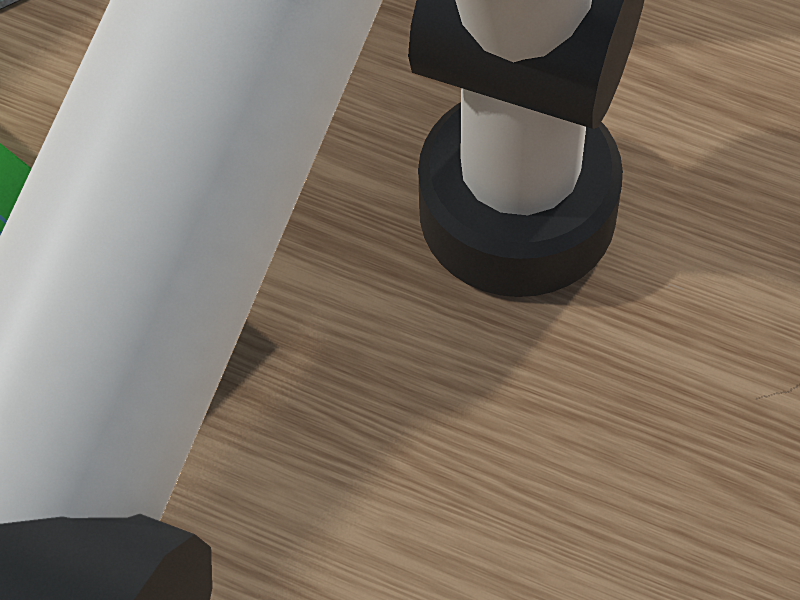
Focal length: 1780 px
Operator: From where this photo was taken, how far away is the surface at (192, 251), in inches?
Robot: 10.8 inches
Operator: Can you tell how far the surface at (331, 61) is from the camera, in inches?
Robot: 11.4 inches
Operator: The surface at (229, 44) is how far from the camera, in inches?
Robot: 11.0 inches
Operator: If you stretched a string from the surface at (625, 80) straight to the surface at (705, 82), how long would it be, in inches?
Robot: 1.2 inches
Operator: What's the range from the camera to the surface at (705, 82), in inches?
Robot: 26.6 inches
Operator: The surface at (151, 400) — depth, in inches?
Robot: 10.7 inches
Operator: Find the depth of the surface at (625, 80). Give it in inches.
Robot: 26.6 inches
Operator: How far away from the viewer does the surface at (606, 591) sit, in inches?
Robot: 22.8 inches
